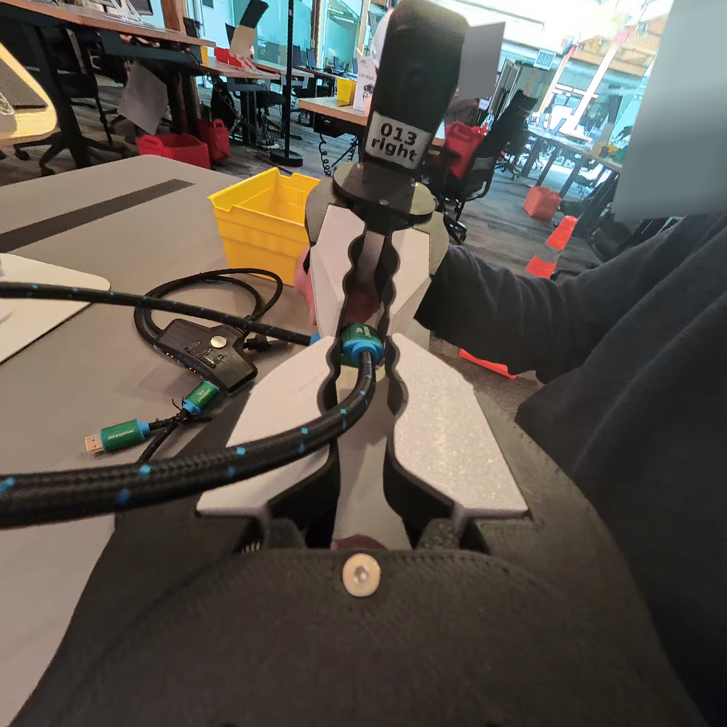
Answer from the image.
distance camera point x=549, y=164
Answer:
444.7 cm
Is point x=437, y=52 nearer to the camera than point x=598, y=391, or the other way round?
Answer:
Point x=437, y=52
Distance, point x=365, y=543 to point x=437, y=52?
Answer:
31.2 cm
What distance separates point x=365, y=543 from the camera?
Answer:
23.8 cm
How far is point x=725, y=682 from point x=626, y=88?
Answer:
725.3 cm
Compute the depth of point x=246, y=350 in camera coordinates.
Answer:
35.9 cm
